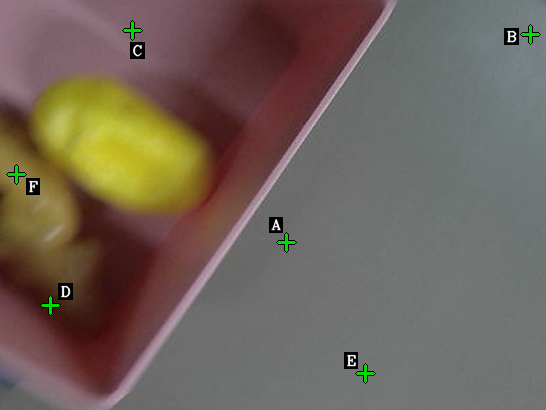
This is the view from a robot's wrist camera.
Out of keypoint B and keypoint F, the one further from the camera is keypoint B.
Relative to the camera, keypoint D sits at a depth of 0.305 m.
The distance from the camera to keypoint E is 0.373 m.
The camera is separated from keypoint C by 0.331 m.
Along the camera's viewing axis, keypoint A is 0.359 m out.
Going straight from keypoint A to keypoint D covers 0.132 m.
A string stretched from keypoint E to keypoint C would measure 0.242 m.
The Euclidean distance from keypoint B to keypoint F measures 0.326 m.
